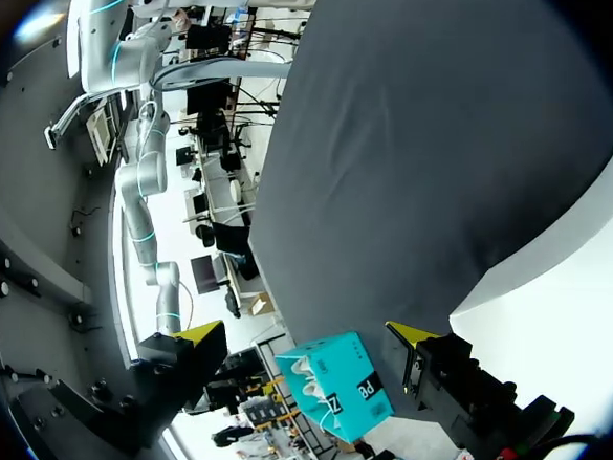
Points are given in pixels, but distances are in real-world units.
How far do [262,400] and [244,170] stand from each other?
12.410 ft

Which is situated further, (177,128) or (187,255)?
(177,128)

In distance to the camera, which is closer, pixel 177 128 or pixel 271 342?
pixel 271 342

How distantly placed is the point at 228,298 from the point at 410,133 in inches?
123.33

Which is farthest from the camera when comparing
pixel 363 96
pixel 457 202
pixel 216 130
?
pixel 216 130

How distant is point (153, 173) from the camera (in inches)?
21.56

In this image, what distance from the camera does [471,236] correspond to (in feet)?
0.808

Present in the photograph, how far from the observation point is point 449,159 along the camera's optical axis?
253 mm

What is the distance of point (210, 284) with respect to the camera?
311.2 cm

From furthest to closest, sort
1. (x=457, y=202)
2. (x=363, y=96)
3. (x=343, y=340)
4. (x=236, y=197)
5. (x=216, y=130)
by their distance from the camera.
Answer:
(x=216, y=130) → (x=236, y=197) → (x=343, y=340) → (x=363, y=96) → (x=457, y=202)

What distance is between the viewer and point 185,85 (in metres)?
0.718

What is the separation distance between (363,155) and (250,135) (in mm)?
3202

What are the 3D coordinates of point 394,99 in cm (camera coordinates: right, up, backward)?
(14.5, 21.9, -29.9)

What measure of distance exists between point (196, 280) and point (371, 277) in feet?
10.705

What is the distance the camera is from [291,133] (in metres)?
0.605

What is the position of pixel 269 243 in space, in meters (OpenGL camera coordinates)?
(-0.163, -0.060, -0.974)

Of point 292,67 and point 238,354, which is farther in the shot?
point 238,354

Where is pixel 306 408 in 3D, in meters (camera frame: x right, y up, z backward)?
(0.001, -0.716, -0.681)

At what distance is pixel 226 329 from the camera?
9.656 feet

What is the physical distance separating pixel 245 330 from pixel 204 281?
38.92 inches

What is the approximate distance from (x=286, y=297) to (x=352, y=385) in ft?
1.800

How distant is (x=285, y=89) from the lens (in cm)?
57.5

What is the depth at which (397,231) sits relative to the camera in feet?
1.207
